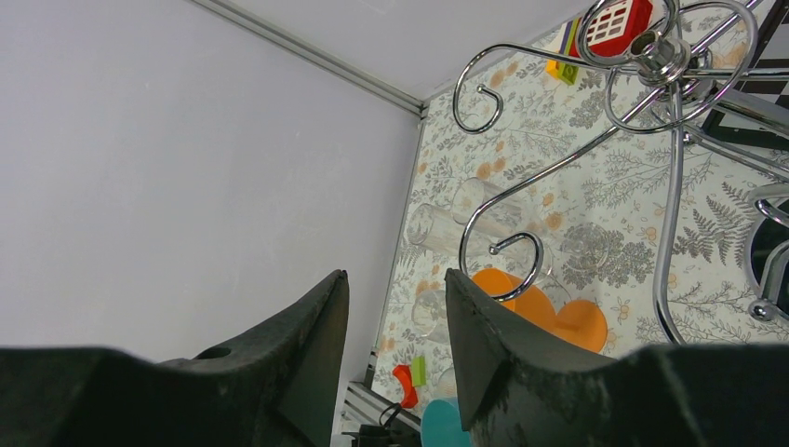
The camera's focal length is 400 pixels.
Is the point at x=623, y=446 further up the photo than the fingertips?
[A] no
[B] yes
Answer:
[A] no
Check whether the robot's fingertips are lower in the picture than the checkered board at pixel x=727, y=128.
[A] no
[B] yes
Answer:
[B] yes
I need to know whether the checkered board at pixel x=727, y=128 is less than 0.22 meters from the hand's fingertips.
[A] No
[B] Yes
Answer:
[A] No
